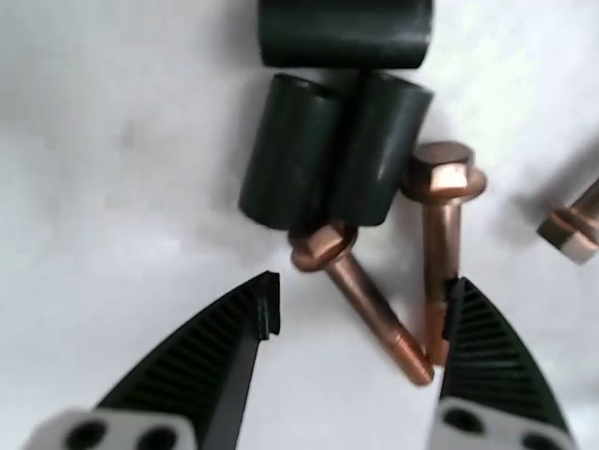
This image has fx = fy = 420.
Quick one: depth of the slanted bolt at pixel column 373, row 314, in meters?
0.134

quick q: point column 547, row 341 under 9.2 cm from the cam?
nope

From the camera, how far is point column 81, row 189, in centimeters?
12.6

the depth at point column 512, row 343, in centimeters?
9.6

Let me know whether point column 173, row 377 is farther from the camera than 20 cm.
nope

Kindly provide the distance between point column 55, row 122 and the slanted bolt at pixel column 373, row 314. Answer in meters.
0.109

